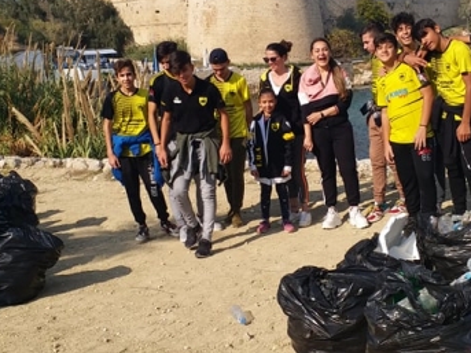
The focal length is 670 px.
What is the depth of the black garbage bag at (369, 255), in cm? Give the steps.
Opposite edges: (340, 261), (401, 265)
Physical size ~ 33.6 cm
Size in pixels = sqrt((401 - 340)**2 + (265 - 261)**2) = 61 px
Depth = focal length * physical size / size in pixels = 670 * 33.6 / 61 = 369.0 cm
